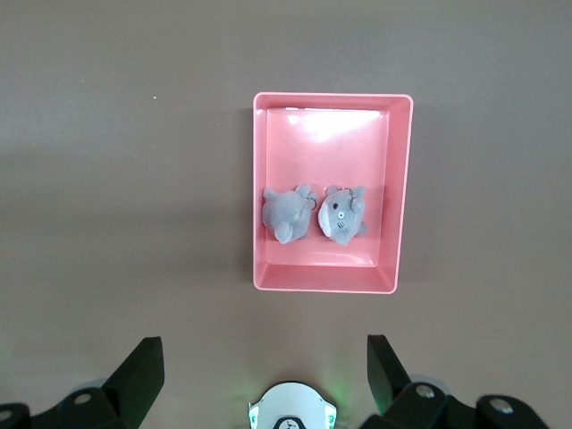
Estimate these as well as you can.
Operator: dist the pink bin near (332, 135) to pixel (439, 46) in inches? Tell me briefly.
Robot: ~9.1 inches
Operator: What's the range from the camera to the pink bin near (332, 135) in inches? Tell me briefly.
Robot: That's 24.5 inches.
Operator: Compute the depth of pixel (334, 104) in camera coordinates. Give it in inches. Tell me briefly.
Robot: Pixel (334, 104) sits about 22.7 inches away.
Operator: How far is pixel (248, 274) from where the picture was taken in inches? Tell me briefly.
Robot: 27.1 inches or so.
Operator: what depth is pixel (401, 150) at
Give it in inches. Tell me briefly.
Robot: 21.9 inches or so.
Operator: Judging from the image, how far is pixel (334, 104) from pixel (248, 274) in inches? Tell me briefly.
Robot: roughly 14.1 inches
